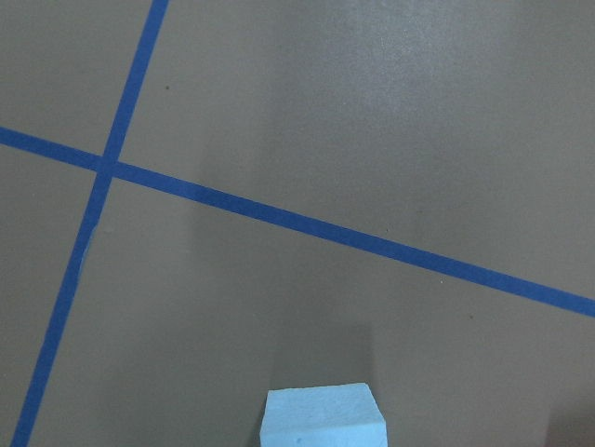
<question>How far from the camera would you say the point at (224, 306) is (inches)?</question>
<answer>10.1</answer>
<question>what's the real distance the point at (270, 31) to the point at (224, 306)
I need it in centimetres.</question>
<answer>16.9</answer>
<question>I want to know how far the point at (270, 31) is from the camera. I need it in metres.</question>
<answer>0.262</answer>
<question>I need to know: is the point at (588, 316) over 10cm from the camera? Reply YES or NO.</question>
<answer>YES</answer>
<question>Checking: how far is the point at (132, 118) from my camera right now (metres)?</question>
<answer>0.261</answer>
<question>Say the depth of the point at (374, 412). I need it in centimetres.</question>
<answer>21.0</answer>
